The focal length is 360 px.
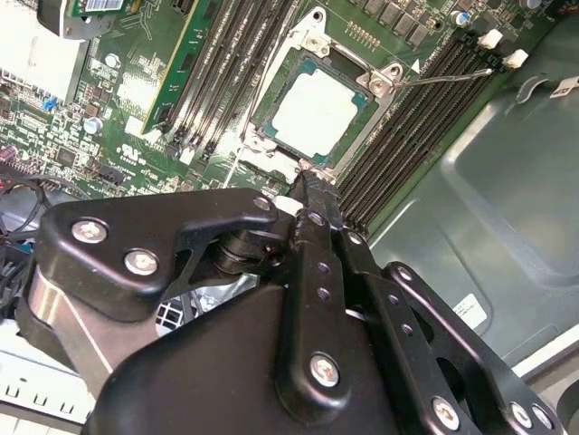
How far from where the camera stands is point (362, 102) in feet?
0.730

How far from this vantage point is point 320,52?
0.209m

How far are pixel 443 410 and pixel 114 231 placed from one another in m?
0.072

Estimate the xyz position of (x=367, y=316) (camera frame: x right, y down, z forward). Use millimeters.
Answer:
(20, 26, 92)

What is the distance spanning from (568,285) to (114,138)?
0.259 meters

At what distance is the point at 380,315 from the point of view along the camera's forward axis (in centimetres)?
8.6

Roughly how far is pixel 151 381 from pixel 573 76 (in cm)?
22.7

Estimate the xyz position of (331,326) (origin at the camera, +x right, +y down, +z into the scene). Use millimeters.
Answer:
(9, 22, 73)

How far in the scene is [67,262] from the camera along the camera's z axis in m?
0.063

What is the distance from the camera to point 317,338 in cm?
6.8

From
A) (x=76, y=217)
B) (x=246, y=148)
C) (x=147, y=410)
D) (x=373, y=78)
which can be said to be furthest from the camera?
(x=246, y=148)

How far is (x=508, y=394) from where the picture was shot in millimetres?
85

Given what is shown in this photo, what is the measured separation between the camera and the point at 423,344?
0.271ft

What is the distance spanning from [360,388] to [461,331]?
0.159 feet

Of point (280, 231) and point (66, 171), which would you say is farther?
point (66, 171)

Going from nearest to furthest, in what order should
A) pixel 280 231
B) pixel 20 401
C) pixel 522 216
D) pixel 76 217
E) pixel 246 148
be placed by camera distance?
pixel 76 217 < pixel 280 231 < pixel 522 216 < pixel 246 148 < pixel 20 401

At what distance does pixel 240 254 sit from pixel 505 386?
7.7 centimetres

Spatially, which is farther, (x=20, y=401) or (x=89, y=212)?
(x=20, y=401)

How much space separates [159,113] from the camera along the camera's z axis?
0.207 meters

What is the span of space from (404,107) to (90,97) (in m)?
0.199

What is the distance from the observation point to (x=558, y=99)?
0.603 feet

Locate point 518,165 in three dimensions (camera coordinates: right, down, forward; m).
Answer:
(0.121, -0.026, 0.187)

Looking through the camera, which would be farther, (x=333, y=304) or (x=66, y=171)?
(x=66, y=171)
